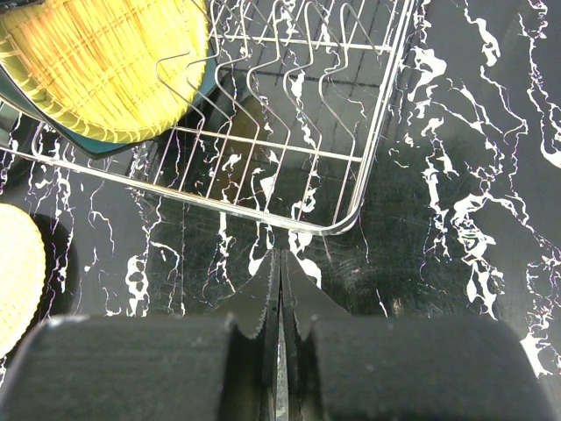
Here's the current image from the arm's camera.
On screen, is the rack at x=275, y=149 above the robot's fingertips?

Yes.

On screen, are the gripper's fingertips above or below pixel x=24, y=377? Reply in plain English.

In the 2D image, the gripper's fingertips are above pixel x=24, y=377.

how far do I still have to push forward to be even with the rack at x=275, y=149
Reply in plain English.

Depth-wise, along the approach, the rack at x=275, y=149 lies in front of the fingers by 18.4 cm.

